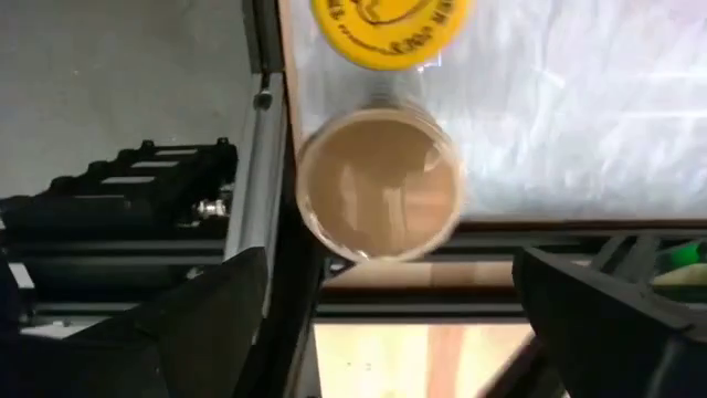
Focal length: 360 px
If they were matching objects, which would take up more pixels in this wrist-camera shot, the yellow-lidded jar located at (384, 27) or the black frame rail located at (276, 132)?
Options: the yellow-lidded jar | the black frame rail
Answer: the yellow-lidded jar
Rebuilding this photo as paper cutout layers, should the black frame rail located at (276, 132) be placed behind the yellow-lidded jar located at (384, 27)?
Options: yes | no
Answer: yes
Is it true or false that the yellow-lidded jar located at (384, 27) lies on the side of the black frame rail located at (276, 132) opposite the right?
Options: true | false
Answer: false
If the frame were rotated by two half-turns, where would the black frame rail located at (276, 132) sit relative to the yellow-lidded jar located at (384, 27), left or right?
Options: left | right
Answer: left
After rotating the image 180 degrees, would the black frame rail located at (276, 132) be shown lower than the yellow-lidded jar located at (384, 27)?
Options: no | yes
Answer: no
